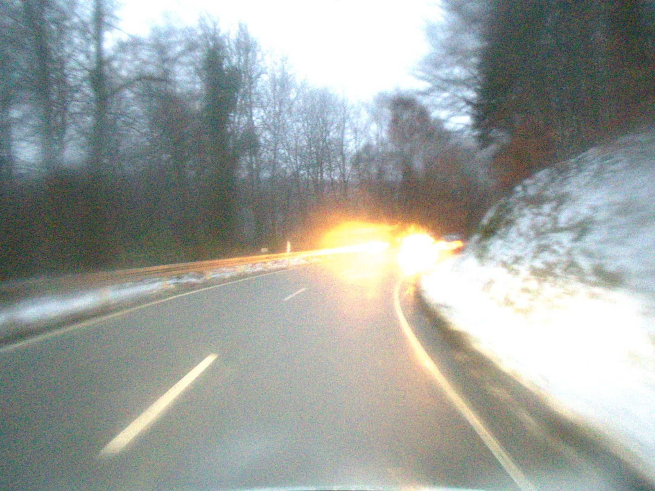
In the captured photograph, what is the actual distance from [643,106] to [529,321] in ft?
13.2

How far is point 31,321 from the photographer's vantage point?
11213 mm

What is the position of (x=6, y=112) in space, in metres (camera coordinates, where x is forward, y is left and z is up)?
(24.99, 12.10, 4.77)

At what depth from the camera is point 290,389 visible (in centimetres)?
692

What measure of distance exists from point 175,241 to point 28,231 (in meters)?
14.7

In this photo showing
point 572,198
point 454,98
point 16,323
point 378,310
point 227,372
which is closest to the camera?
point 227,372

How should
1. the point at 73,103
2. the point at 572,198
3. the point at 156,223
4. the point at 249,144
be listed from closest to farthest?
the point at 572,198
the point at 73,103
the point at 156,223
the point at 249,144

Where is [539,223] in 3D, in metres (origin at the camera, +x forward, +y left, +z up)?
(15.20, -4.89, 0.49)

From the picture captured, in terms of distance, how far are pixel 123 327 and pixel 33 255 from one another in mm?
6825

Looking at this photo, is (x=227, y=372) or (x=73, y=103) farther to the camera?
(x=73, y=103)

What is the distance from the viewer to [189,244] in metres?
31.2

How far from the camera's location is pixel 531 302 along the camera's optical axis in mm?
12032

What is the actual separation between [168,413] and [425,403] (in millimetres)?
2468

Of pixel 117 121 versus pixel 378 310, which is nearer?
pixel 378 310

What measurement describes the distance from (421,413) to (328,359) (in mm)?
2840

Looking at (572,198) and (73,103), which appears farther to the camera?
(73,103)

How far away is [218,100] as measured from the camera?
1954 inches

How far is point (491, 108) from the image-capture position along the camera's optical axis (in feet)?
89.4

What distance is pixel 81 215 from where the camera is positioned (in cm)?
2252

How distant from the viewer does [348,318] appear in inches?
517

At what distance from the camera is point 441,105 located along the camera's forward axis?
91.1ft

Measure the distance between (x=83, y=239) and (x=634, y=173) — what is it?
1754 centimetres

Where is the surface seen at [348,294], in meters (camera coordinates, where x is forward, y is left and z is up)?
(18.45, -0.58, -1.31)
